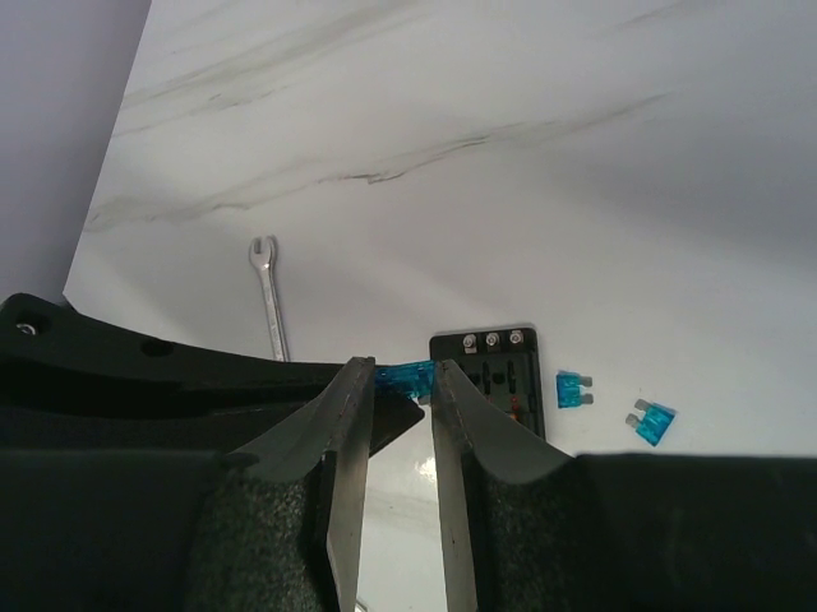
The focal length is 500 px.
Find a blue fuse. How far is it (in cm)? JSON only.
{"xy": [651, 426], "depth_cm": 25.4}
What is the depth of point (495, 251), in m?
0.30
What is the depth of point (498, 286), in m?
0.30
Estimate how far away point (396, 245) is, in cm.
34.1
